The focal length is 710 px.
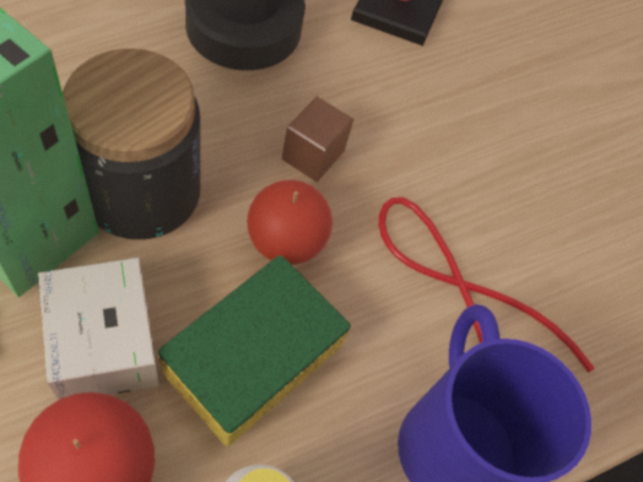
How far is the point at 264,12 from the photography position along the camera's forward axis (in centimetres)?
57.2

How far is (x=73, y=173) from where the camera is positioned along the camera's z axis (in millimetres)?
427

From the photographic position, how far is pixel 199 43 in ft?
1.92

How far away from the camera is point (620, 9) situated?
69.9cm

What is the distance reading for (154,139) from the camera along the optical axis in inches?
16.42

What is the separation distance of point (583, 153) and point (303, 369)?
1.044 ft

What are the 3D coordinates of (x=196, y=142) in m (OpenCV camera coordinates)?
(-0.081, -0.064, 0.456)

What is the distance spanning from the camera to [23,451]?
1.212 ft

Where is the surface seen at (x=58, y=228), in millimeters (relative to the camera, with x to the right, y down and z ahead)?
(-174, -8, 454)

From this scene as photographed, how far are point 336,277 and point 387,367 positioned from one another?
0.07m

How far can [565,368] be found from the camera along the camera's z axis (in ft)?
1.29

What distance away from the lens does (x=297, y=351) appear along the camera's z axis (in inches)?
17.41

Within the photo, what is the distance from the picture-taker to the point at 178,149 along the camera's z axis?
0.44 m

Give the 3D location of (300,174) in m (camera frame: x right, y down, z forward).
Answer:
(-0.017, -0.052, 0.554)
